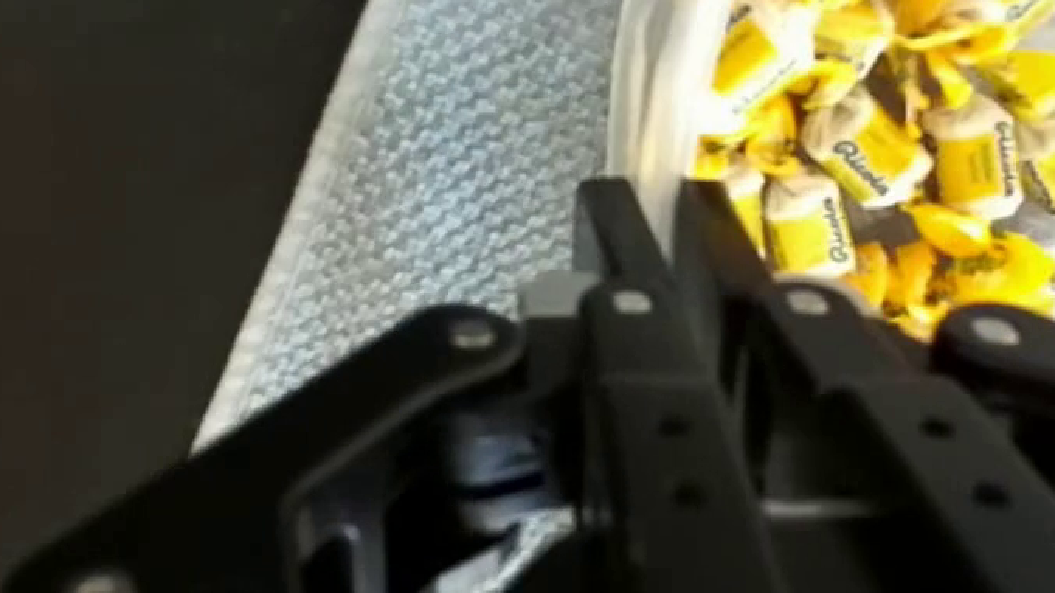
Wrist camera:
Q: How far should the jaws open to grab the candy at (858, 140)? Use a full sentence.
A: From the image, the width of the candy at (858, 140) is estimated at 16mm.
